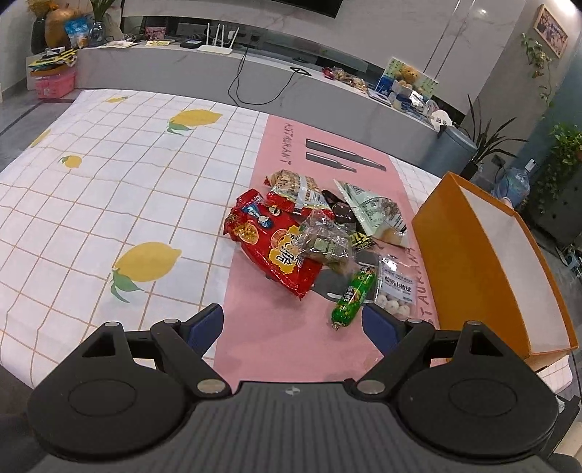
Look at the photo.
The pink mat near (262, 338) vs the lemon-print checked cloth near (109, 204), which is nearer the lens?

pink mat

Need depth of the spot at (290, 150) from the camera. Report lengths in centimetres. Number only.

44.9

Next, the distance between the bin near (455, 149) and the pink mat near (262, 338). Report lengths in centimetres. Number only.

158.9

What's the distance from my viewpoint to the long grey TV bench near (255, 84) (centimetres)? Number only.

130.0

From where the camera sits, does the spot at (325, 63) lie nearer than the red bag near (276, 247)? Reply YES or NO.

NO

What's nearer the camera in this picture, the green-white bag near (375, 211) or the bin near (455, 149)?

green-white bag

